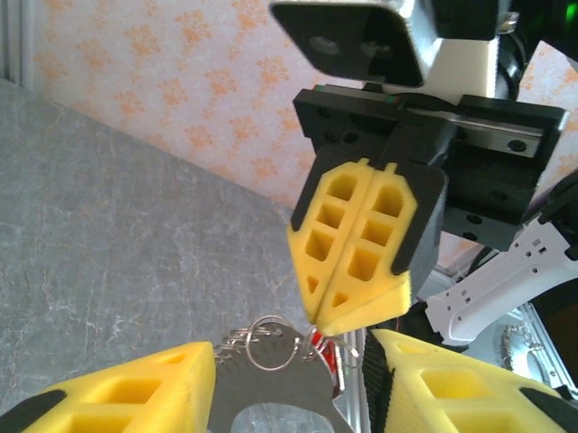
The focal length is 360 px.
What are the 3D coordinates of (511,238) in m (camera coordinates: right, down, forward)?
(0.099, 0.009, 0.153)

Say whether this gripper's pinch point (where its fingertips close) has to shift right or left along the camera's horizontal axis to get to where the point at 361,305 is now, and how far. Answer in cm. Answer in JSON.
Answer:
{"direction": "right", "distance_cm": 2.6}

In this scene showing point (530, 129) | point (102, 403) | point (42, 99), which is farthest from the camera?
point (42, 99)

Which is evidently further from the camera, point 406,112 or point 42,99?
point 42,99

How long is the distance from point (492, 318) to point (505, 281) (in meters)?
0.059

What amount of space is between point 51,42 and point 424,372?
0.761 metres

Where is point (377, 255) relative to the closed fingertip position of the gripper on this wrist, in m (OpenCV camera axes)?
(0.032, -0.021, 0.032)

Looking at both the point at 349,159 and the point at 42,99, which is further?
the point at 42,99

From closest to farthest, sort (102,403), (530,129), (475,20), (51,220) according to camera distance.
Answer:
1. (102,403)
2. (475,20)
3. (530,129)
4. (51,220)

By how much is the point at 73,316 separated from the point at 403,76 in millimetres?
440

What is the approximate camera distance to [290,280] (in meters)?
0.607

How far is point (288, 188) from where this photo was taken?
2.494 ft

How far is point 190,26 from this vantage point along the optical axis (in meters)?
0.568

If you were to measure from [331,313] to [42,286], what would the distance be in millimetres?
418

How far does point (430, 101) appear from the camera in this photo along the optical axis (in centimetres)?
14.4

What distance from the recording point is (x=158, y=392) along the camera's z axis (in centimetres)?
6.4

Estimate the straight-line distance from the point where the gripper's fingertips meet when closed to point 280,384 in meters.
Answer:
0.065

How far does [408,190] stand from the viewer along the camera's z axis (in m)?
0.126

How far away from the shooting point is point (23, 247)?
1.420 feet

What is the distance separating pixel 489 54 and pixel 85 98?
2.394 feet

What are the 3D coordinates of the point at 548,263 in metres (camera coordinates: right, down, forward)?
(0.288, 0.051, 0.383)

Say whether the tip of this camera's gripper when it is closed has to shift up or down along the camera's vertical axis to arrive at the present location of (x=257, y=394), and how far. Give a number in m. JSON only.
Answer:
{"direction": "down", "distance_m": 0.040}

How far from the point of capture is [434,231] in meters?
0.133

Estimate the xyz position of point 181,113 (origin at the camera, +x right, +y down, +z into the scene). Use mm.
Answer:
(-196, -197, 671)

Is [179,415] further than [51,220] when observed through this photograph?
No

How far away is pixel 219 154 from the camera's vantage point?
0.722m

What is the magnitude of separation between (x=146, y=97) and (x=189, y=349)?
669 mm
